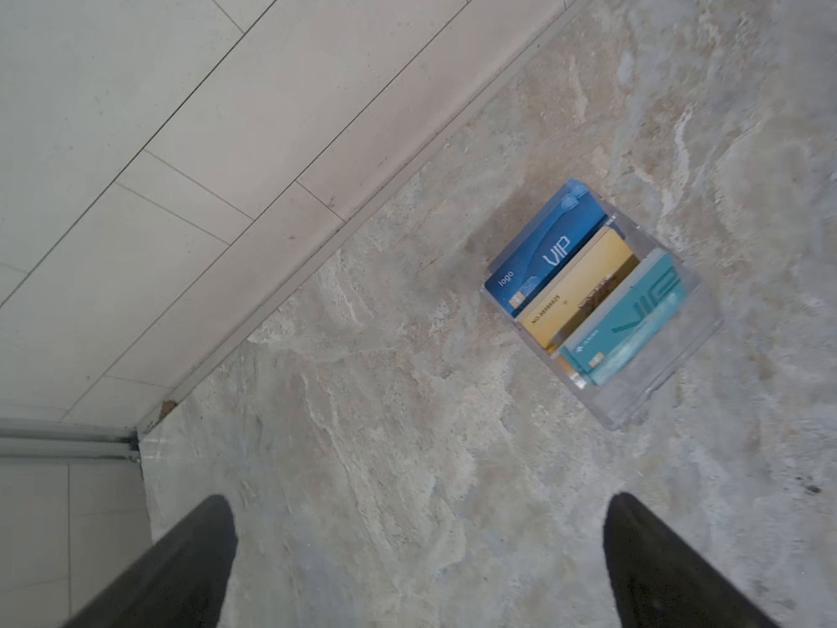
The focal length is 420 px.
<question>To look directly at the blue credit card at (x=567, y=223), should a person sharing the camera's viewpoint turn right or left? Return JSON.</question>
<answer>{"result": "right"}</answer>
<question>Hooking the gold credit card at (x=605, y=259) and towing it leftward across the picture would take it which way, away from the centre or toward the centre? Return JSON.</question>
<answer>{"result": "toward the centre"}</answer>
